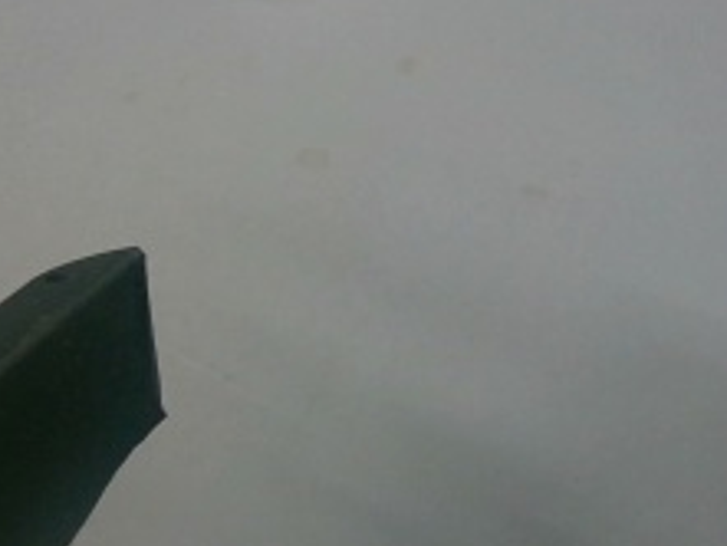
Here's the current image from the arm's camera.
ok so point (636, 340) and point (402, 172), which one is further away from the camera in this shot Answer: Point (402, 172)
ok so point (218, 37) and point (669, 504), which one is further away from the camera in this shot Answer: Point (218, 37)
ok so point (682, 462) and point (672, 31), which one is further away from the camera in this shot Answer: Point (672, 31)
